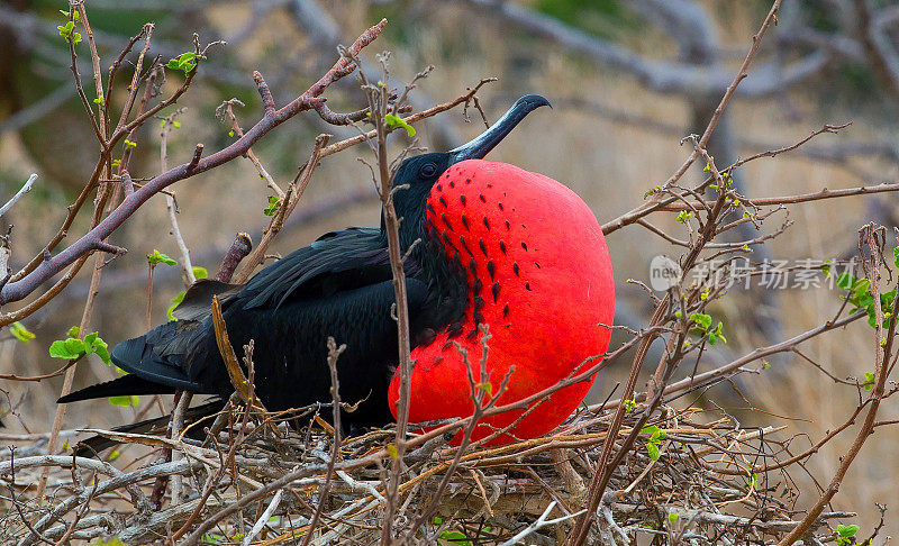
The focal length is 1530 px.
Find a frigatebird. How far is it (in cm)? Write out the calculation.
Position in the image: (328, 306)
Edge pixels: (58, 400), (548, 103)
Apparent size = √((548 − 58)² + (400 − 103)²) = 573 px
Physical size ≈ 53.0 cm
Depth = focal length × physical size ÷ apparent size = 1530 × 53.0 ÷ 573 = 141.5 cm
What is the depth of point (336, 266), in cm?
140.4
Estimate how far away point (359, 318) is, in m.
1.370
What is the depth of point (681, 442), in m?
1.337
